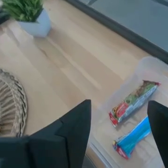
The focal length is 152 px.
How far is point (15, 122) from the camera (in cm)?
35.7
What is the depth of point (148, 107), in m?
0.10
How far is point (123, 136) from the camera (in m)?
0.30
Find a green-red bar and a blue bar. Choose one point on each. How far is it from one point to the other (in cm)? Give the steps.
Green-red bar: pixel (135, 103), depth: about 31.2 cm
Blue bar: pixel (133, 137), depth: about 29.5 cm
Offset across the image: about 6.6 cm
Depth offset = 31.2 - 29.5 = 1.7 cm
Distance = sqrt(offset across the image^2 + depth offset^2) = sqrt(6.6^2 + 1.7^2) = 6.8 cm
